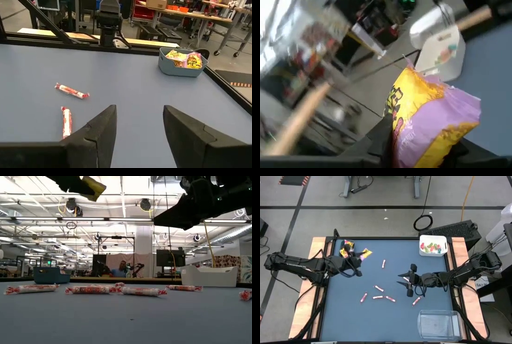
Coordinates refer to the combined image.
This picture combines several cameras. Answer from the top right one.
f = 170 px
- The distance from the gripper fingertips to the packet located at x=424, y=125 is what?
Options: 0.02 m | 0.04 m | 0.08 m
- 0.04 m
